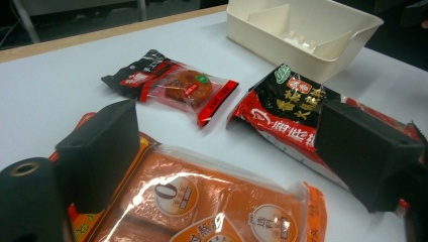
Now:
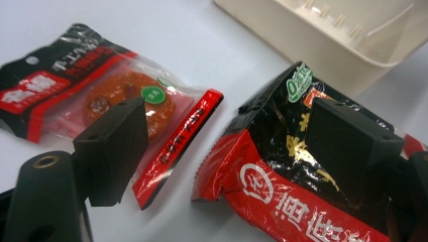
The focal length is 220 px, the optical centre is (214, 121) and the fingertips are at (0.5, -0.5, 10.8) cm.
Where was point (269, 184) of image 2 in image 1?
[267, 118]
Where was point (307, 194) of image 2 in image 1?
[289, 121]
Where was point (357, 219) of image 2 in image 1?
[314, 129]
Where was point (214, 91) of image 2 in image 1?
[233, 80]
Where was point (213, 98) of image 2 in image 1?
[233, 83]
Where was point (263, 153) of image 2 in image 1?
[264, 106]
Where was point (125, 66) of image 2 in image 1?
[182, 68]
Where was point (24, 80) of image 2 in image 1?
[131, 75]
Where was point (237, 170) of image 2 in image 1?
[250, 110]
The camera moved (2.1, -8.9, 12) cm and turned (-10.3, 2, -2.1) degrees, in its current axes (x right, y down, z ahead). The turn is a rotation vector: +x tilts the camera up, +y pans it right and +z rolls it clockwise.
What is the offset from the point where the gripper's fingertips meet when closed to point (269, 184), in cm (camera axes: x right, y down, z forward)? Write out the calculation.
Match in image 1: (267, 118)
Lens distortion: small
Corrected for the turn = (267, 118) rotated by (10.3, -2, 2.1) degrees = (261, 80)
Parallax in y = 80 - 184 = -104 px
Pixels from centre = 80 - 121 = -41 px
Depth = (focal length · move down - pixels from centre · move ahead) / parallax = (220 · (-8.9) - (-41) · 12) / (-104) = (-1958 - (-492)) / (-104) = -1466 / (-104) = 14.1 cm
Right of the camera = (x - centre x) · depth / focal length = (269 - 214) · 14.1 / 220 = 3.5 cm
Down from the camera = (y - centre y) · depth / focal length = (184 - 121) · 14.1 / 220 = 4.0 cm
From the fingertips = (right, down, depth) - fingertips = (3.5, 4.0, 14.1) - (0.5, -0.5, 10.8) = (3.0, 4.5, 3.3) cm
Between the fingers? no
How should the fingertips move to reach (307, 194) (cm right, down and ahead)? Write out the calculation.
Match in image 1: (289, 121)
Lens distortion: small
Corrected for the turn = (289, 121) rotated by (10.3, -2, 2.1) degrees = (282, 84)
Parallax in y = 84 - 194 = -110 px
Pixels from centre = 84 - 121 = -37 px
Depth = (focal length · move down - pixels from centre · move ahead) / parallax = (220 · (-8.9) - (-37) · 12) / (-110) = (-1958 - (-444)) / (-110) = -1514 / (-110) = 13.8 cm
Right of the camera = (x - centre x) · depth / focal length = (307 - 214) · 13.8 / 220 = 5.8 cm
Down from the camera = (y - centre y) · depth / focal length = (194 - 121) · 13.8 / 220 = 4.6 cm
From the fingertips = (right, down, depth) - fingertips = (5.8, 4.6, 13.8) - (0.5, -0.5, 10.8) = (5.3, 5.1, 3.0) cm
Between the fingers? no
